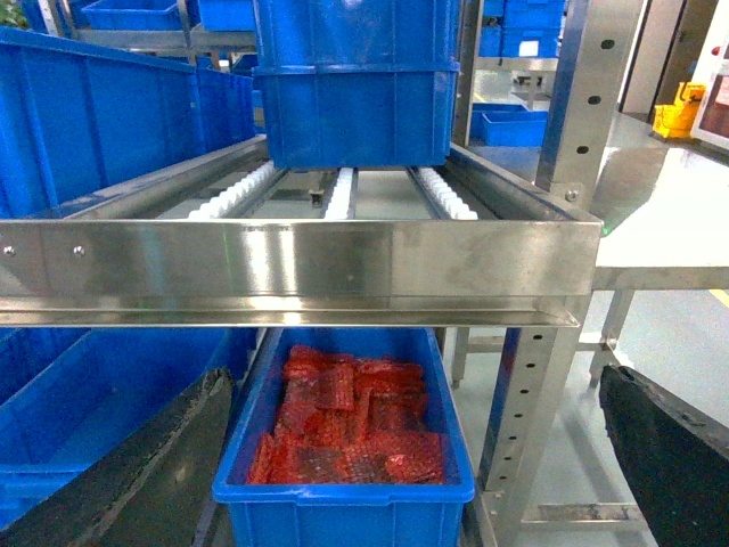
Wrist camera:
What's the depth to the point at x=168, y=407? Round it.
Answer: 8 centimetres
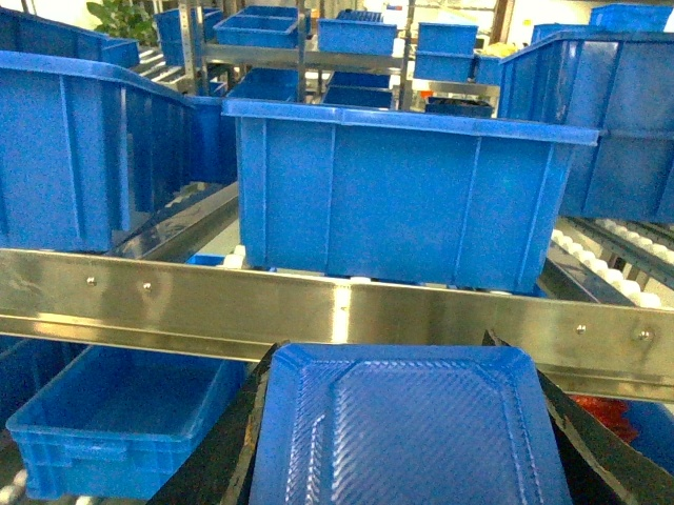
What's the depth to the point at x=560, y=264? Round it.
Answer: 48 centimetres
